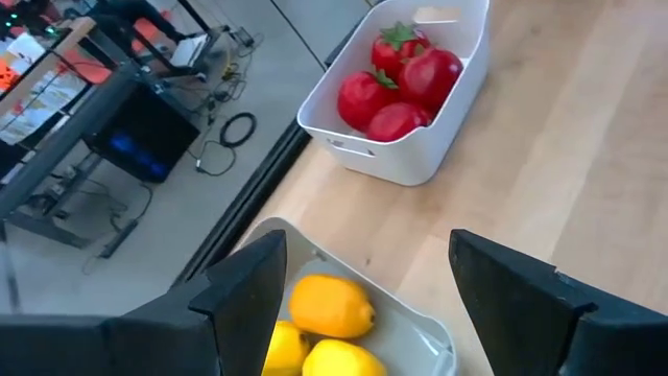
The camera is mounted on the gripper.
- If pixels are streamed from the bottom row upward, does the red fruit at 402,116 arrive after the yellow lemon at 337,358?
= yes
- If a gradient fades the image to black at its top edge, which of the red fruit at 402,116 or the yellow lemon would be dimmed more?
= the red fruit
